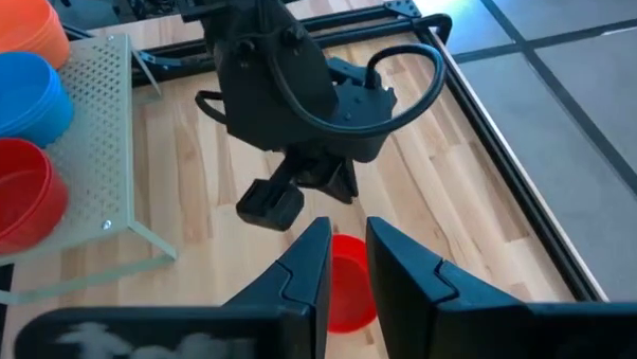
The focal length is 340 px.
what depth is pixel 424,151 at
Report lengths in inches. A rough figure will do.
Maybe 22 inches.
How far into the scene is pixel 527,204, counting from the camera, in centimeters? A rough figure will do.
About 50 centimeters.
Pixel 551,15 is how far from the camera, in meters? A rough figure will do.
It's roughly 1.99 meters from the lens.
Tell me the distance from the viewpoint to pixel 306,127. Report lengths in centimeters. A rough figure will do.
Roughly 22 centimeters.
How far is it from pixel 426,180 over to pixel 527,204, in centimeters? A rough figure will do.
15 centimeters
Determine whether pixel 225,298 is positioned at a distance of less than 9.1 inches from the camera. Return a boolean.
false
